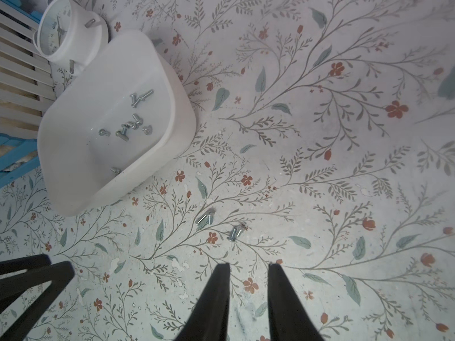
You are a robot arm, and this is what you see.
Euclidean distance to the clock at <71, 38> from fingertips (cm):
42.9
